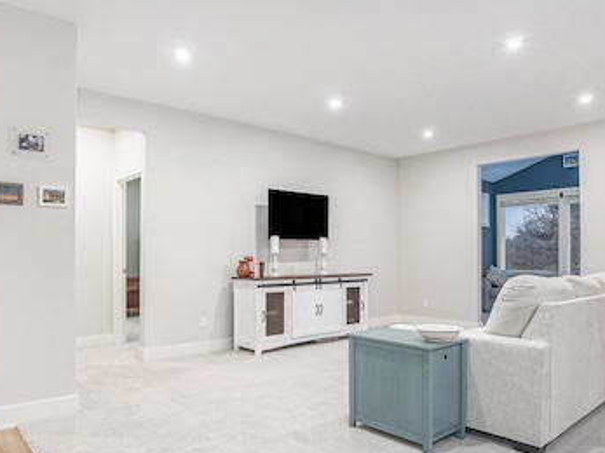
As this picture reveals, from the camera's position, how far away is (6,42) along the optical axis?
3.19 meters

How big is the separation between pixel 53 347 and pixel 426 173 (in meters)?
6.20

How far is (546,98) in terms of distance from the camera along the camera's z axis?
5.25 m

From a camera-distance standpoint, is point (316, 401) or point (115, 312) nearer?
point (316, 401)

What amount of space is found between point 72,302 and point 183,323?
2.15 m

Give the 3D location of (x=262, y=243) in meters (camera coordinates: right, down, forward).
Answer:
(-0.53, 0.23, 6.28)

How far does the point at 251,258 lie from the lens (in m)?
5.77

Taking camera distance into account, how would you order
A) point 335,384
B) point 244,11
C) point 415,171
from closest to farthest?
point 244,11 < point 335,384 < point 415,171

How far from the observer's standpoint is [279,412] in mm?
3341

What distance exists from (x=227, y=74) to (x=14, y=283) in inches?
99.1

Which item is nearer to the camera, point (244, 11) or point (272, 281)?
point (244, 11)

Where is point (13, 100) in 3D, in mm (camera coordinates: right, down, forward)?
(-1884, -812, 3176)

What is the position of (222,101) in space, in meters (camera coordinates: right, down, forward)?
(-0.86, -1.30, 5.28)

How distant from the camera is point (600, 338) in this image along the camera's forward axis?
11.1 feet

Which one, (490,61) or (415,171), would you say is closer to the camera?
(490,61)

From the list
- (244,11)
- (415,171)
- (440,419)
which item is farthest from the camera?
(415,171)

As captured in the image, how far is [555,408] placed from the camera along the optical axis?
276 centimetres

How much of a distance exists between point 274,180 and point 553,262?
549 centimetres

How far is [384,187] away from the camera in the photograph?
814 centimetres

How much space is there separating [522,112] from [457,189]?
1.92 m

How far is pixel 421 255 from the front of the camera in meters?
7.92

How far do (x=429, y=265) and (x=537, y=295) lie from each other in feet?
16.3

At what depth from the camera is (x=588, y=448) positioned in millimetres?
2769
